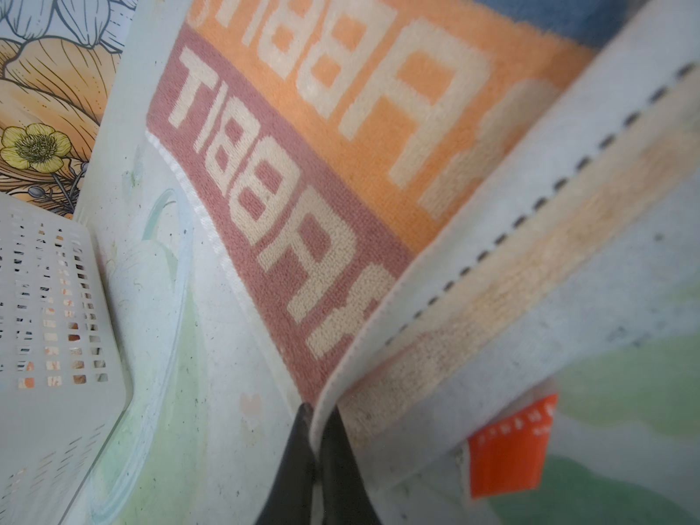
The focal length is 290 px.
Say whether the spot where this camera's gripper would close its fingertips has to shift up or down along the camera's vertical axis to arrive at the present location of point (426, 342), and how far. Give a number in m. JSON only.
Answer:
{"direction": "up", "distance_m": 0.025}

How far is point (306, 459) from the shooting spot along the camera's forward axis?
7.1 centimetres

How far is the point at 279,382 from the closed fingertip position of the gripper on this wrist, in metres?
0.034

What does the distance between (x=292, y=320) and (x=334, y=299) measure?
22mm

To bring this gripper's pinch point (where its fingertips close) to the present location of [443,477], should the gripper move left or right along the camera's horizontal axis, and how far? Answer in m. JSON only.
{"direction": "right", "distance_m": 0.039}

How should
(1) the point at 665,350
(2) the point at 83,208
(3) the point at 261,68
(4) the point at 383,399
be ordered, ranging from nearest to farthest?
1. (1) the point at 665,350
2. (4) the point at 383,399
3. (3) the point at 261,68
4. (2) the point at 83,208

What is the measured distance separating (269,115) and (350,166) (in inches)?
2.13

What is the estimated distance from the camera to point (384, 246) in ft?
0.321

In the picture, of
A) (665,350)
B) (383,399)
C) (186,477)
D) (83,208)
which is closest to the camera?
(665,350)

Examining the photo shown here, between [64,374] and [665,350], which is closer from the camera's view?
[665,350]

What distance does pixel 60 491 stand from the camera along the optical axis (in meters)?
0.212

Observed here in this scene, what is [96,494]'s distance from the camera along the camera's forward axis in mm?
235

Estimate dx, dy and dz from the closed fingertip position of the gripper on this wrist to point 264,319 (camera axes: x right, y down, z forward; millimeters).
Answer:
(-27, -25, 30)

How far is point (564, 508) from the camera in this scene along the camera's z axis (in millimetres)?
81

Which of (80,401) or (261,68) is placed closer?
(261,68)

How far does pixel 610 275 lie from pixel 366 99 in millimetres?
81

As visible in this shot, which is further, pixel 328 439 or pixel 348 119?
pixel 348 119

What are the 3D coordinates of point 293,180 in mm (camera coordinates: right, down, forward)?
(-24, -32, 119)

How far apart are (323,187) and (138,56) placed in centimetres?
27.8

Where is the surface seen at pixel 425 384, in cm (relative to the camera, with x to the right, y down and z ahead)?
(2.3, 3.5, 9.6)

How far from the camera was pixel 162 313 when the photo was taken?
0.635 ft

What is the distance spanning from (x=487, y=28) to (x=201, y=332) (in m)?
0.179

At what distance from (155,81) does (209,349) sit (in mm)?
213

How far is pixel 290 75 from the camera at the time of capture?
123 mm

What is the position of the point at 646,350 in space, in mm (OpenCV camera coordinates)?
(66, 18, 74)

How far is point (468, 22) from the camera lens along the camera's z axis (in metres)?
0.083

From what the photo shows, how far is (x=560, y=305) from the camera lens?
81 millimetres
